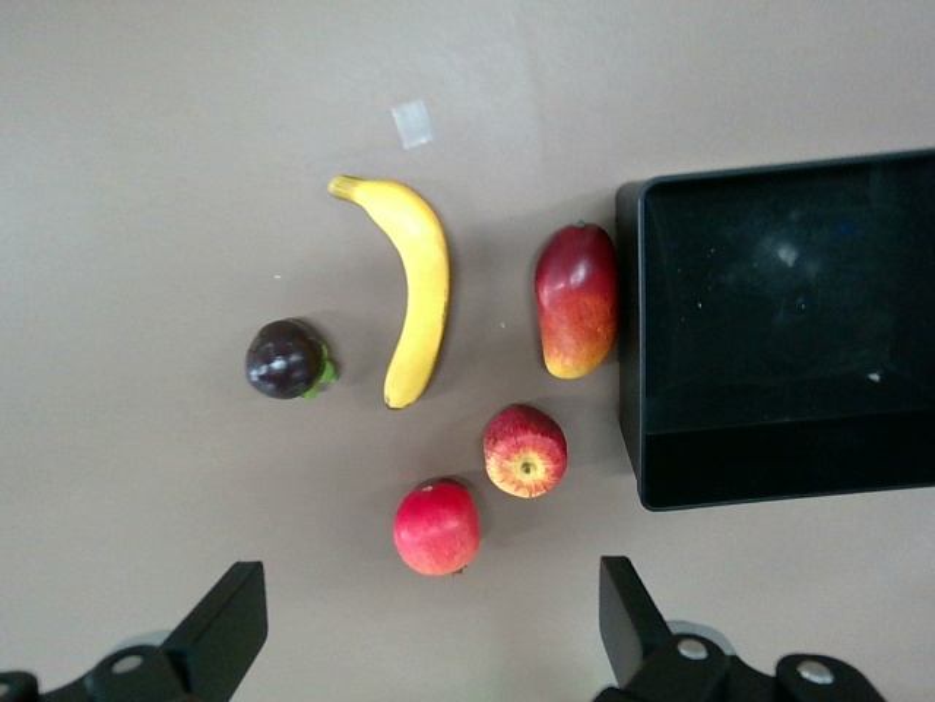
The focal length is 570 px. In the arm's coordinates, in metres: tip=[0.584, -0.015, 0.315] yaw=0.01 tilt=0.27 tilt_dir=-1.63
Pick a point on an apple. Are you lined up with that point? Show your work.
Apple: pixel (523, 442)
Where the gripper would land: (465, 295)
Offset right in the picture: about 0.045 m
Offset up in the picture: about -0.105 m
Picture right, in the arm's axes = (cos(yaw), sin(yaw)) = (cos(0.01), sin(0.01)) = (1.000, 0.010)
Picture up, in the arm's axes = (-sin(yaw), cos(yaw)) = (-0.010, 1.000)
Move = offset right * picture right + offset up * picture up = 0.045 * (1.000, 0.010) + (-0.105) * (-0.010, 1.000) = (0.046, -0.105) m
Goal = tip + move = (0.584, -0.015) + (0.046, -0.105) = (0.630, -0.120) m
Distance to move = sqrt(0.046^2 + (-0.105)^2) = 0.115 m
Lined up (within 0.02 m)? 0.115 >= 0.02, so no
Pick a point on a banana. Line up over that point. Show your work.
Banana: pixel (401, 212)
Where the gripper would land: (465, 295)
Offset right in the picture: about -0.045 m
Offset up in the picture: about 0.069 m
Picture right, in the arm's axes = (cos(yaw), sin(yaw)) = (cos(0.01), sin(0.01)) = (1.000, 0.010)
Picture up, in the arm's axes = (-sin(yaw), cos(yaw)) = (-0.010, 1.000)
Move = offset right * picture right + offset up * picture up = -0.045 * (1.000, 0.010) + 0.069 * (-0.010, 1.000) = (-0.046, 0.069) m
Goal = tip + move = (0.584, -0.015) + (-0.046, 0.069) = (0.538, 0.054) m
Distance to move = sqrt((-0.046)^2 + 0.069^2) = 0.083 m
Lined up already (within 0.02 m)? 0.083 >= 0.02, so no
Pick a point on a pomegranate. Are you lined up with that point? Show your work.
Pomegranate: pixel (436, 527)
Where the gripper would land: (465, 295)
Offset right in the picture: about -0.028 m
Offset up in the picture: about -0.183 m
Picture right, in the arm's axes = (cos(yaw), sin(yaw)) = (cos(0.01), sin(0.01)) = (1.000, 0.010)
Picture up, in the arm's axes = (-sin(yaw), cos(yaw)) = (-0.010, 1.000)
Move = offset right * picture right + offset up * picture up = -0.028 * (1.000, 0.010) + (-0.183) * (-0.010, 1.000) = (-0.026, -0.183) m
Goal = tip + move = (0.584, -0.015) + (-0.026, -0.183) = (0.558, -0.198) m
Distance to move = sqrt((-0.026)^2 + (-0.183)^2) = 0.185 m
Lined up (within 0.02 m)? 0.185 >= 0.02, so no
